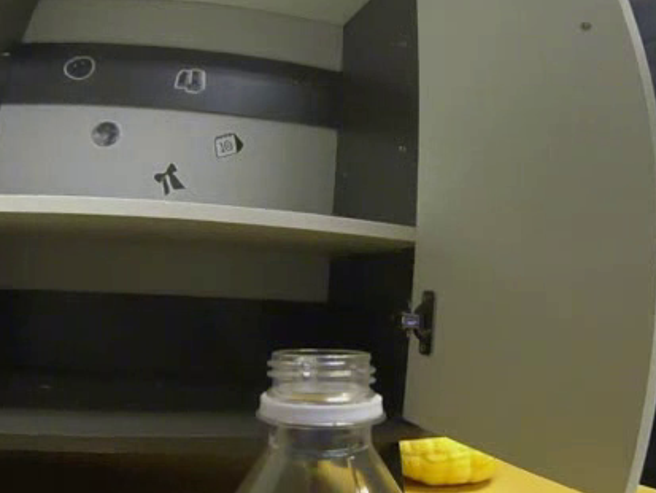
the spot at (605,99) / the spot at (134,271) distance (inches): 21.6
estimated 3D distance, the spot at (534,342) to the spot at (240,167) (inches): 20.5
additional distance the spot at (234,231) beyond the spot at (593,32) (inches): 7.3
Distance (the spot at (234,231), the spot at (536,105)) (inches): 11.3
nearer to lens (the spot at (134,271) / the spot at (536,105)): spot at (536,105)
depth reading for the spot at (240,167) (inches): 28.1
